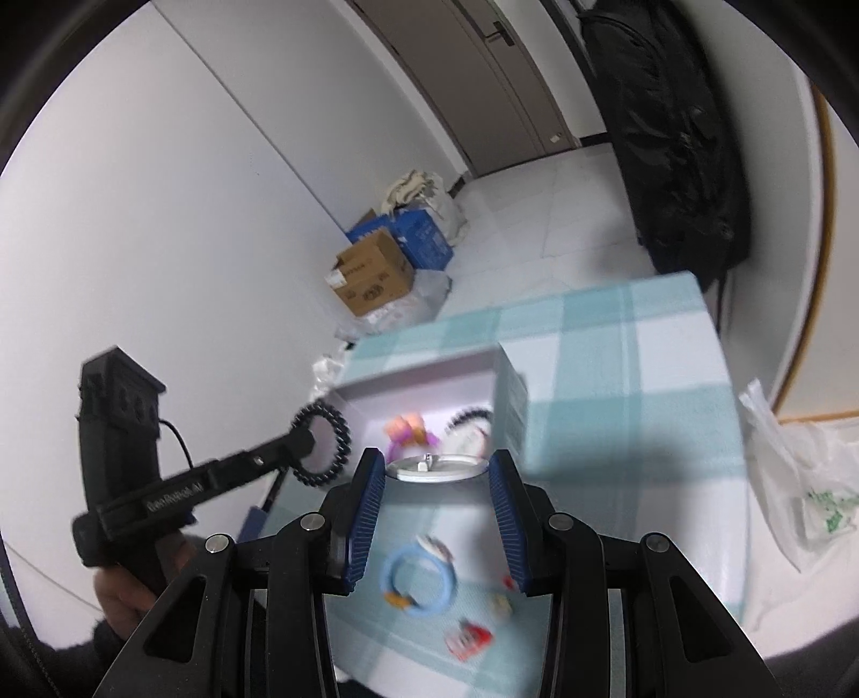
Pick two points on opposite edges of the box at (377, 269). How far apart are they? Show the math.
Physical size ≈ 28.8 cm
Opposite edges: (340, 297), (402, 252)
Size in the image = sqrt((402 - 340)^2 + (297 - 252)^2) = 77 px
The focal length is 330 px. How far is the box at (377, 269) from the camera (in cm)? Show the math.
Distance from the camera = focal length * physical size / size in the image = 330 * 28.8 / 77 = 123.4 cm
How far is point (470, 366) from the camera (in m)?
0.25
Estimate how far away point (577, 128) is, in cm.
163.7
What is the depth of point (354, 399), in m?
0.32
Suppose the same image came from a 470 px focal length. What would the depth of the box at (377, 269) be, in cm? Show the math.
Distance from the camera = focal length * physical size / size in the image = 470 * 28.8 / 77 = 175.8 cm
